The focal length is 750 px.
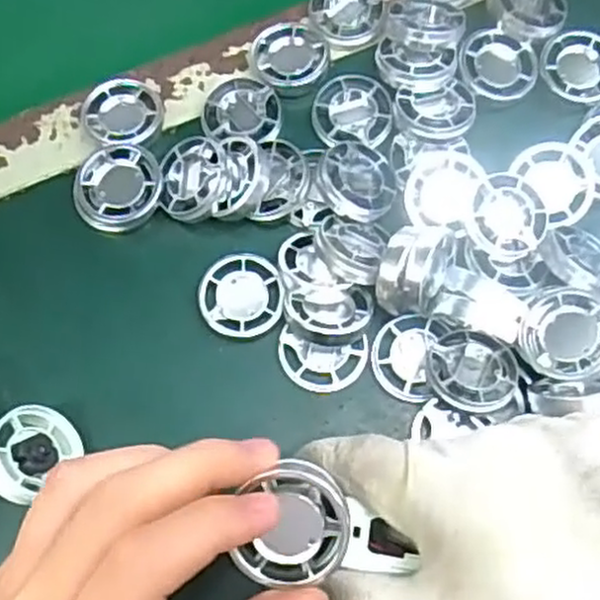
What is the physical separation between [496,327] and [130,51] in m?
0.25

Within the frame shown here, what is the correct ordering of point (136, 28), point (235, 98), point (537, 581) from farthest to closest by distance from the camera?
point (136, 28) → point (235, 98) → point (537, 581)

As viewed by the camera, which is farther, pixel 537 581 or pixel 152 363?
pixel 152 363

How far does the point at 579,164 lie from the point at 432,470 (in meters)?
0.19

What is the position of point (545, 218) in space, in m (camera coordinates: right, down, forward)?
(0.110, -0.036, 0.339)

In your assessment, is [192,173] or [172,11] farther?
[172,11]

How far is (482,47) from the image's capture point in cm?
37.6

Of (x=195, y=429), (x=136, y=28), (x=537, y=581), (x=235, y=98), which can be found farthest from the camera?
(x=136, y=28)

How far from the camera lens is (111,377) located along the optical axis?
343 mm

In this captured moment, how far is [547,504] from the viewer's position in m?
0.22

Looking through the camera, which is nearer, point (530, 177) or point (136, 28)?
point (530, 177)

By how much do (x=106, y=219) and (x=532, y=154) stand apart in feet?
0.65

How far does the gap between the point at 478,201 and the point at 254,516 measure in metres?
0.19

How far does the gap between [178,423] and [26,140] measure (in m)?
0.17

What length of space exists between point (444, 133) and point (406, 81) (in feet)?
0.11

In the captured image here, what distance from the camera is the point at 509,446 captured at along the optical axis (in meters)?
0.23

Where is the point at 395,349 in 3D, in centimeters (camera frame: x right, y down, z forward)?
(4.3, 2.2, 33.4)

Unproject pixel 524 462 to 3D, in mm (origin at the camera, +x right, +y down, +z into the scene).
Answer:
(68, 49, 226)

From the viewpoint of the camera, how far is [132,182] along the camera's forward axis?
1.154 feet

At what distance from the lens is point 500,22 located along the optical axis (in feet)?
1.23

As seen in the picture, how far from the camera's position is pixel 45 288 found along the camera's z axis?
35.6cm

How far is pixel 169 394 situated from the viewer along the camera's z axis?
33.8 centimetres

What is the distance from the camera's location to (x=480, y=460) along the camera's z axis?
0.23 metres
